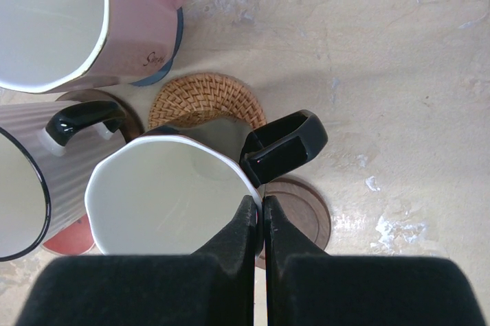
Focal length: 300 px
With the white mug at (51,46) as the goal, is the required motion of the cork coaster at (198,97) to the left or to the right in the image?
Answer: Left
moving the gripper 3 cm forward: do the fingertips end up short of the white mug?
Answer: Yes
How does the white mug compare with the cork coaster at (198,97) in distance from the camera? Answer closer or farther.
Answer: Closer
